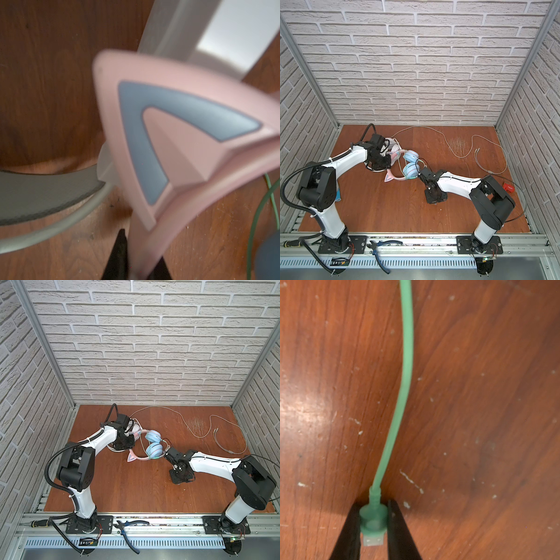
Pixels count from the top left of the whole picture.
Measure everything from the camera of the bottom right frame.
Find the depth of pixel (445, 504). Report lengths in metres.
0.103 metres.
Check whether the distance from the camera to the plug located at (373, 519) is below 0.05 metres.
No.
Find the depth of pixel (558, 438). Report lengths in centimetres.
9.8 centimetres.
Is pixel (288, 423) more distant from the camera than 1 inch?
Yes.
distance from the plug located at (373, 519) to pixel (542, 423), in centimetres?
8.7 centimetres.
